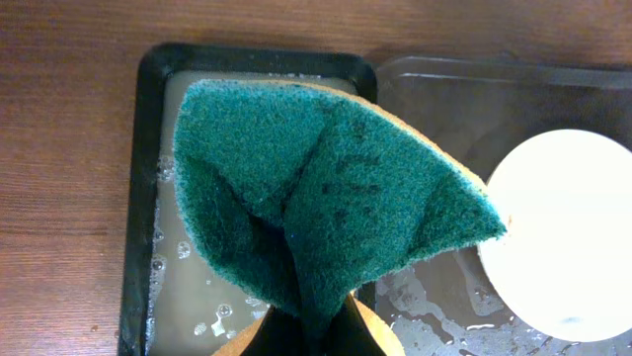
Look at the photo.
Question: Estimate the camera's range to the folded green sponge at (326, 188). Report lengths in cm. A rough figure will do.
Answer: 7 centimetres.

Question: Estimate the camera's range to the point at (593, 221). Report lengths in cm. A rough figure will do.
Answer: 31 centimetres.

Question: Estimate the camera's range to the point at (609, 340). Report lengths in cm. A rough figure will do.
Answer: 30 centimetres.

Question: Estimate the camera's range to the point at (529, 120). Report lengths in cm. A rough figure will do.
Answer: 32 centimetres.

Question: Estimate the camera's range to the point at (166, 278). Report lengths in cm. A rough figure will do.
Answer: 27 centimetres.

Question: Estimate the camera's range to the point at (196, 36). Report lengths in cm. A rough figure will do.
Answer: 29 centimetres.

